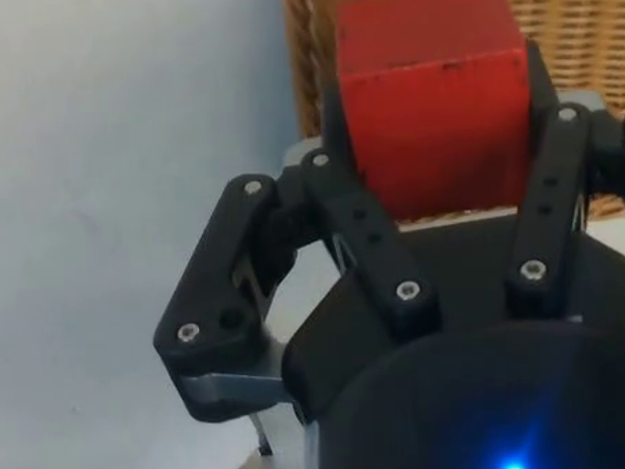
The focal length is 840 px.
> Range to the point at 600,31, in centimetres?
It's about 38.5 cm away.
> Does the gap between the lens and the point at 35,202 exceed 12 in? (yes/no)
Yes
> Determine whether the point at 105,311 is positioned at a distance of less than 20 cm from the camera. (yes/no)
No
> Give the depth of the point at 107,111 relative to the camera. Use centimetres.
Close to 40.8 cm.
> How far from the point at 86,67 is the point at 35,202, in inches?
It comes to 3.4 in.
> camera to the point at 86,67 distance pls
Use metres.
0.391 m.
